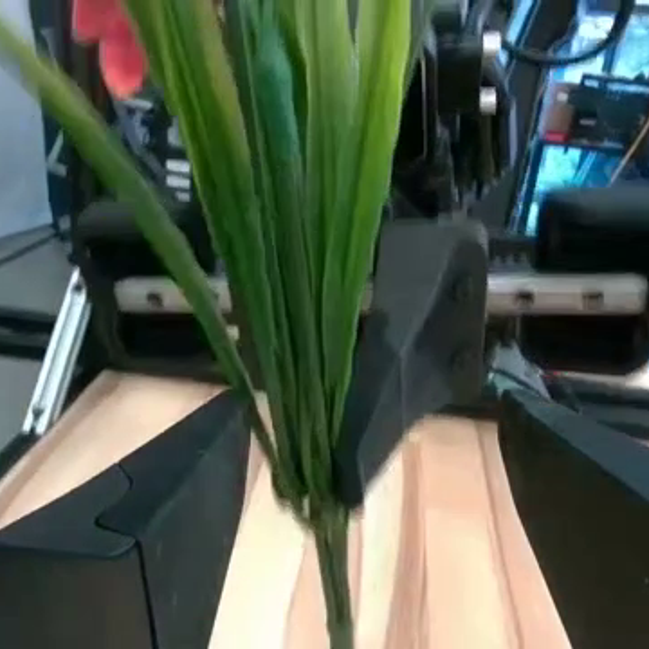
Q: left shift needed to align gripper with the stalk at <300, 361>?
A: yep
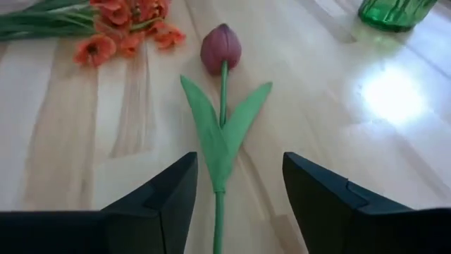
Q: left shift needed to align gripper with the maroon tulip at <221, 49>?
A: yep
